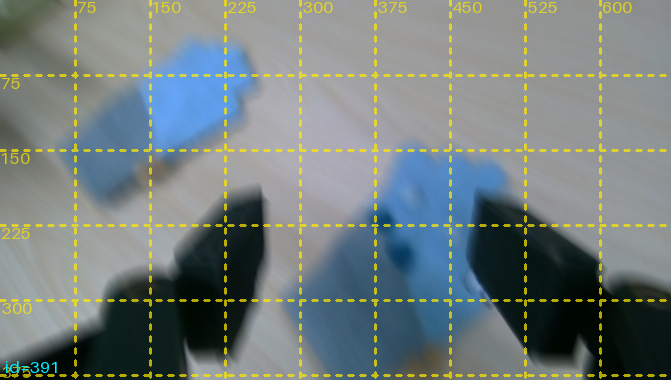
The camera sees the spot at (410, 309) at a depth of sixteen centimetres.
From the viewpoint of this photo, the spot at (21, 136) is twenty-five centimetres away.
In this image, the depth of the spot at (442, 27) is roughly twenty-four centimetres.
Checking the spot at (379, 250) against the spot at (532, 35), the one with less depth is the spot at (379, 250).
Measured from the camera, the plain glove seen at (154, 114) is twenty-three centimetres away.
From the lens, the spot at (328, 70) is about twenty-four centimetres away.
